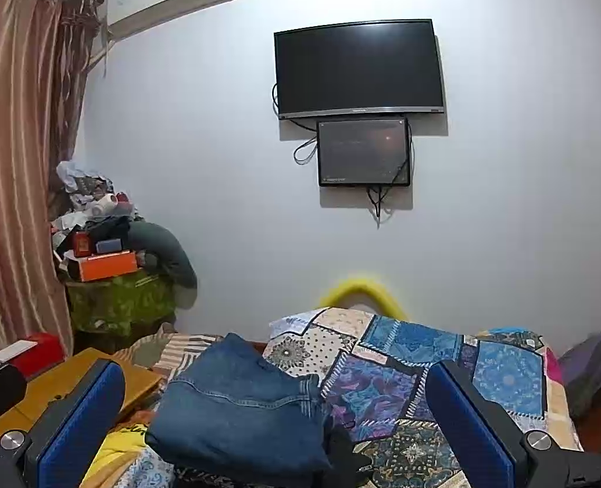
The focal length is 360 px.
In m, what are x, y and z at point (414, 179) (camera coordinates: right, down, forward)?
(0.483, -0.274, 1.452)

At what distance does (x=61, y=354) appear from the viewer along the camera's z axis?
0.97 meters

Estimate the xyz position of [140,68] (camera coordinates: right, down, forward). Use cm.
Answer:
(-88.0, -100.9, 170.9)

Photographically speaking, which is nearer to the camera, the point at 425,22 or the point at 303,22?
the point at 425,22

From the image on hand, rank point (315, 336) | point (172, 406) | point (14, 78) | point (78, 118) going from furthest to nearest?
point (78, 118)
point (14, 78)
point (315, 336)
point (172, 406)

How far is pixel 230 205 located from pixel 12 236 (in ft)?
3.56

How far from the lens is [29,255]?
134.3cm

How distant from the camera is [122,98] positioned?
69.40 inches

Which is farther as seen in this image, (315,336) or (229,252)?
(229,252)

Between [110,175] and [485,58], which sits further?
[110,175]

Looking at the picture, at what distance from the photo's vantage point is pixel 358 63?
1.36m

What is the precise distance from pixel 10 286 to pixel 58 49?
137.3 centimetres

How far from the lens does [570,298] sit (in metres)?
1.31

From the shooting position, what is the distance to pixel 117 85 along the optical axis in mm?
1762

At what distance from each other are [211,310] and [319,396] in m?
1.35

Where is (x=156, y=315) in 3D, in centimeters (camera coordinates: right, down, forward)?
(-70.7, 34.7, 163.5)

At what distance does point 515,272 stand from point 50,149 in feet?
7.93

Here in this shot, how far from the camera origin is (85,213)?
1530mm

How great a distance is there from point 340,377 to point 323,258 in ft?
3.02

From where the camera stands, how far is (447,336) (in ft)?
2.72

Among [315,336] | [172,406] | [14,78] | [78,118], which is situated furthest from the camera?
[78,118]

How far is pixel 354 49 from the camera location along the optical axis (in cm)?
135.8

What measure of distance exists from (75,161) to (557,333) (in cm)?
275.7
